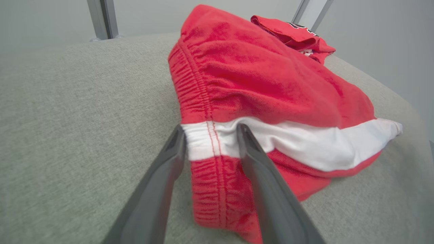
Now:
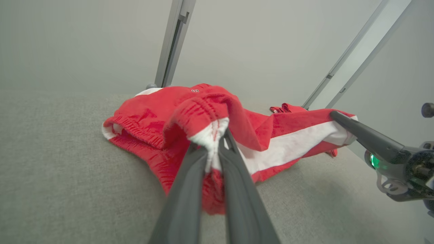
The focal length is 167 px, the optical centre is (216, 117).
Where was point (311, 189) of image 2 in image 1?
hidden
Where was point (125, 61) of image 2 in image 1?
[44, 13]
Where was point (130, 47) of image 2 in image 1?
out of view
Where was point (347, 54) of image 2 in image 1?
out of view
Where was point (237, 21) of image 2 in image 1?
out of view
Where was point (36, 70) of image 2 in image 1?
out of view
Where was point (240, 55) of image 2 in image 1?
out of view
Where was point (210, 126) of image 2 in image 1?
moved
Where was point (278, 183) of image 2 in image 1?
hidden
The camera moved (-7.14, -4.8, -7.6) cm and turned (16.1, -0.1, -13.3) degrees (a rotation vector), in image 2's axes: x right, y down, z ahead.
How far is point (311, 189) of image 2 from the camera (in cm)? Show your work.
Match in image 1: hidden, so can't triangulate
Depth by eye ≈ 26.8 cm
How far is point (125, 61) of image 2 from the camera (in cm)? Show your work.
Match in image 1: (44, 13)
Lens distortion: too large to triangulate
Depth by eye ≈ 51.2 cm
